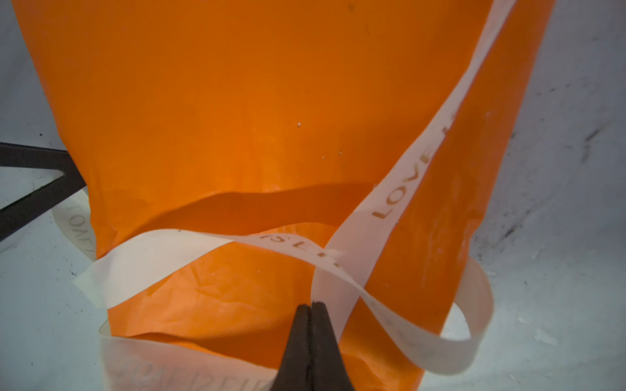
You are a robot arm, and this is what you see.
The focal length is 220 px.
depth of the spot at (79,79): 0.117 m.
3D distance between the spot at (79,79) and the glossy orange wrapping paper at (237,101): 0.088 m.
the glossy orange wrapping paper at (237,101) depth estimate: 0.110 m.
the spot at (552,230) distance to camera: 0.104 m.
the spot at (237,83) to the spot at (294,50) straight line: 0.031 m.
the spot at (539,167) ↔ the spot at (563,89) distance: 0.034 m.
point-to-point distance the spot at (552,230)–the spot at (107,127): 0.231 m.
